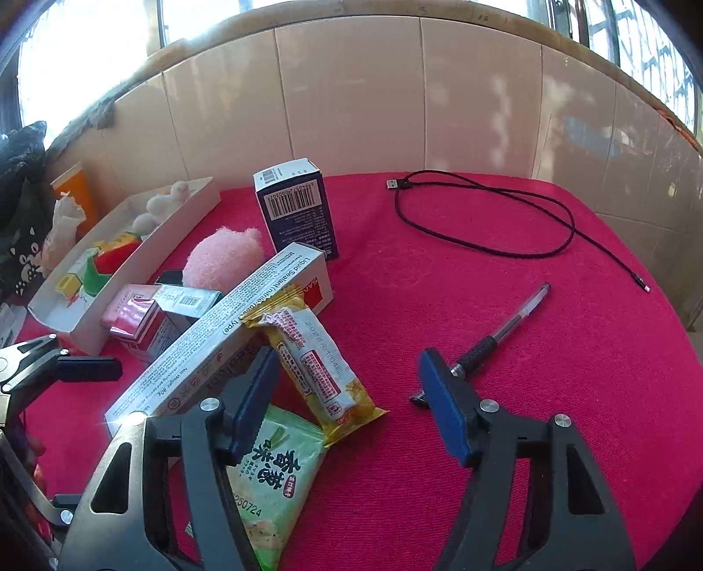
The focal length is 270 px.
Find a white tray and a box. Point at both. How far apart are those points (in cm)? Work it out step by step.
White tray: pixel (154, 248), depth ≈ 24.8 cm
Box: pixel (291, 197), depth ≈ 18.4 cm
Difference in the image plane ≈ 18.0 cm
Depth difference = 24.8 − 18.4 = 6.4 cm
Distance = √(difference in the image plane² + depth difference²) = √(18.0² + 6.4²) = 19.1 cm
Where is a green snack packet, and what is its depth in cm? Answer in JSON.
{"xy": [272, 480], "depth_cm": 10.0}
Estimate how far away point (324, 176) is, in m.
0.39
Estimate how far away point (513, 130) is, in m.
0.31
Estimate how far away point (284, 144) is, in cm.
35.6
